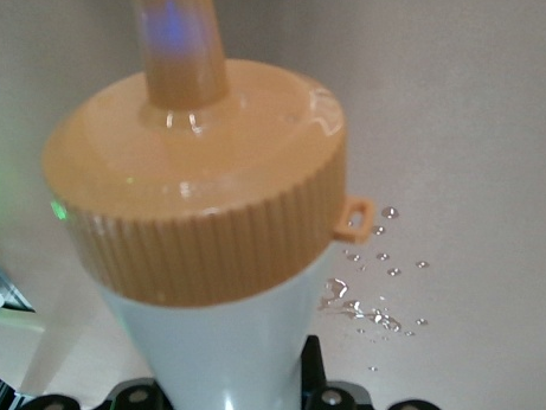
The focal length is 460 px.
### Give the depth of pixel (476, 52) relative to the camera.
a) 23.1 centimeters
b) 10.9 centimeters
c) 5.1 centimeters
a)

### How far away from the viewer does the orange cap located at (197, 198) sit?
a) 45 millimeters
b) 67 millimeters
b)

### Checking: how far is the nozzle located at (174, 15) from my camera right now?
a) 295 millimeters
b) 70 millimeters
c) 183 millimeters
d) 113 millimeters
b)

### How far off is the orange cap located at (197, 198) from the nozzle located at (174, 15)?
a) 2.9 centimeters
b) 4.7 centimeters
a)

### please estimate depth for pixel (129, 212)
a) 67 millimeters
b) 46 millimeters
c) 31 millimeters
a)

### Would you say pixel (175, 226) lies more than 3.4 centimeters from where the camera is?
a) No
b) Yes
b)

